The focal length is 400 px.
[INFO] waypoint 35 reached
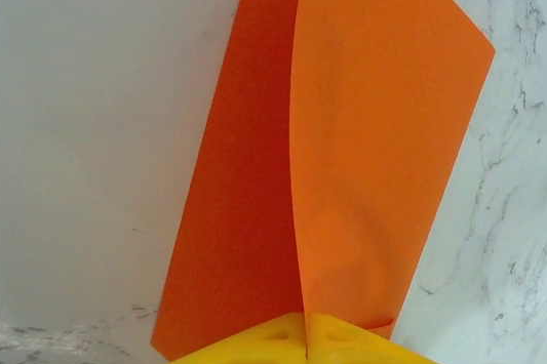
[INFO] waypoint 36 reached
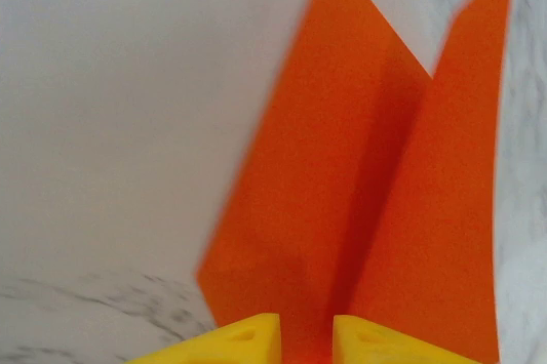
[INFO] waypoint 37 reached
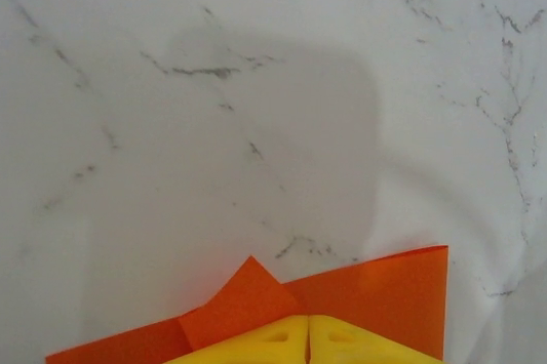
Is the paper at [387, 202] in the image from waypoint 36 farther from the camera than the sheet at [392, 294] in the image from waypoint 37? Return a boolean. true
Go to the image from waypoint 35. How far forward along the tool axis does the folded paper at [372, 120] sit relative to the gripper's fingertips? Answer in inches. 1.7 inches
